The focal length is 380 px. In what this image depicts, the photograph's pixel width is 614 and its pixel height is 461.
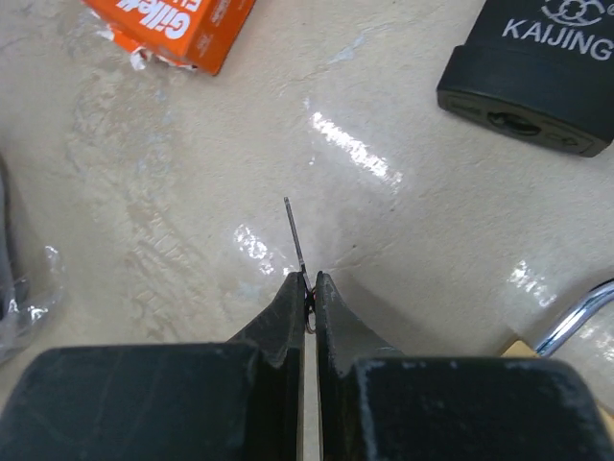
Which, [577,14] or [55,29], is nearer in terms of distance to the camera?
[577,14]

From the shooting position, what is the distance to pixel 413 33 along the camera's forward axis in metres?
0.157

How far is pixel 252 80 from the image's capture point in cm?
18.6

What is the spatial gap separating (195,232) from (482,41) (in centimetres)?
15.3

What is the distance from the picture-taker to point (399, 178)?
159mm

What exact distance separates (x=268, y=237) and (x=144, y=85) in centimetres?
11.7

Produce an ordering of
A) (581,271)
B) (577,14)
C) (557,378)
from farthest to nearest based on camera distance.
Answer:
(581,271) → (577,14) → (557,378)

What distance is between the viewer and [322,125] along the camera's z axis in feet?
0.564

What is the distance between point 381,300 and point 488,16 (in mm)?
111

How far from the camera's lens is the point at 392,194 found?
16.0cm

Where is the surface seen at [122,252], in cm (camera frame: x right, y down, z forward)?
(-11.1, 0.9, 21.6)

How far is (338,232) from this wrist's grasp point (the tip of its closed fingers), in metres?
0.030

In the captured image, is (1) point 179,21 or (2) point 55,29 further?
(2) point 55,29

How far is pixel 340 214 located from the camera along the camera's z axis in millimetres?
168

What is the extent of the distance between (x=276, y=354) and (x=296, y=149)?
4.82 inches

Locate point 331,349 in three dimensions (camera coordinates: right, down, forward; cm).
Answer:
(0.3, 2.2, 7.5)

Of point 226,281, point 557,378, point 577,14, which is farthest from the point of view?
point 226,281

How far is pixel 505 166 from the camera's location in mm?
144

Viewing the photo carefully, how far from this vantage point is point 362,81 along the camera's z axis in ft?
0.542

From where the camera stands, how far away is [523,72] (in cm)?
11.8

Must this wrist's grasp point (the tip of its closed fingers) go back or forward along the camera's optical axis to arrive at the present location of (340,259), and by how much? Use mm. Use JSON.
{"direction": "forward", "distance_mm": 19}

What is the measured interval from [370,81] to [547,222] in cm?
9.1

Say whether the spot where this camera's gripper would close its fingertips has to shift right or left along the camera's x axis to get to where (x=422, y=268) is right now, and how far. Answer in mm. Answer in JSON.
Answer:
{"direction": "right", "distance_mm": 46}

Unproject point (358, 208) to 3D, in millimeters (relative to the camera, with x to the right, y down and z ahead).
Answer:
(19, -12, 165)

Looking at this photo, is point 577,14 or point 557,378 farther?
point 577,14

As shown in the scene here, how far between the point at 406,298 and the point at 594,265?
0.068 metres

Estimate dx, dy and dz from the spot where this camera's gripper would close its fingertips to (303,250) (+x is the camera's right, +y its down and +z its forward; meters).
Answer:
(-0.004, -0.012, 0.025)
